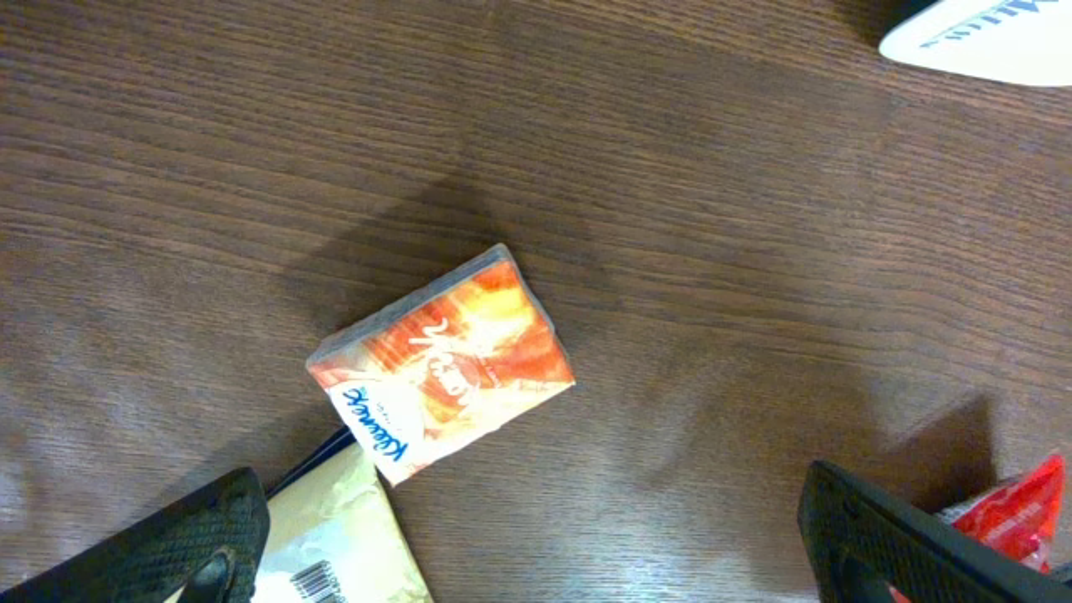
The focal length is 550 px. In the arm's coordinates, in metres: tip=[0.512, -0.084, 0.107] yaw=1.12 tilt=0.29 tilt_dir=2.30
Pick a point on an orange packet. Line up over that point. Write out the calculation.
Orange packet: pixel (448, 362)
Spot straight below the gripper: (505, 359)
Offset right in the picture: about -0.018 m
Offset up in the picture: about -0.001 m
Picture right, in the arm's axes = (cos(yaw), sin(yaw)) = (cos(1.12), sin(1.12)) = (0.436, 0.900)
Picture up, in the arm's axes = (-sin(yaw), cos(yaw)) = (-0.900, 0.436)
Move = offset right * picture right + offset up * picture up = -0.018 * (0.436, 0.900) + (-0.001) * (-0.900, 0.436) = (-0.007, -0.017) m
Target = tip + move = (0.512, -0.084) + (-0.007, -0.017) = (0.505, -0.101) m
Distance to move = sqrt((-0.007)^2 + (-0.017)^2) = 0.018 m
Lined up to begin with (within 0.02 m)? 0.018 < 0.02, so yes
